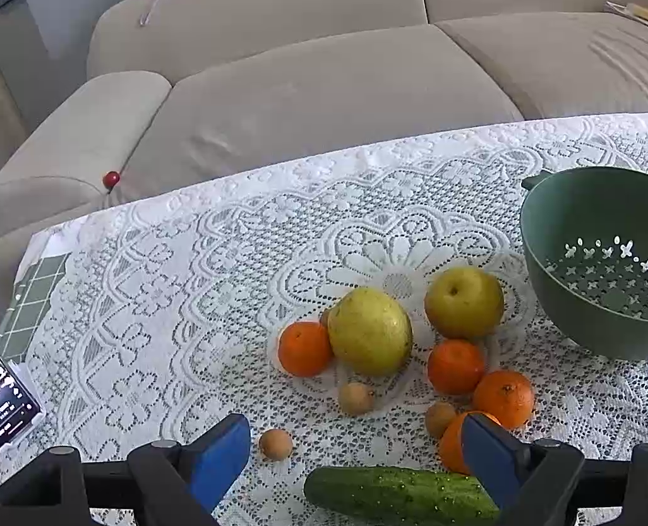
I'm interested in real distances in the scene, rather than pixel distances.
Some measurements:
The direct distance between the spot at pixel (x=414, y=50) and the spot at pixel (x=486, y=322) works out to 790 mm.
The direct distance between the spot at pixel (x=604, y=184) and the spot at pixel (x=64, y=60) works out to 1666 mm.
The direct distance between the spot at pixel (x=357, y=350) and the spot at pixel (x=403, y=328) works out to 39 mm.
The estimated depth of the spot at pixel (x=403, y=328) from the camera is 351 mm.
